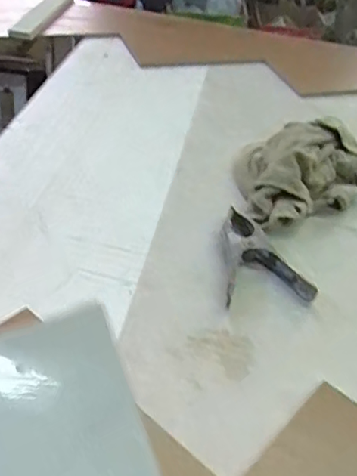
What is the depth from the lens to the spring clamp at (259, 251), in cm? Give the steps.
Opposite edges: (229, 208), (229, 307)
True size across the view ≈ 12.5 cm
Size in the image = 307 - 208 = 99 px
Focal length ≈ 550 px
Depth = focal length · true size / size in the image = 550 · 12.5 / 99 = 69.4 cm
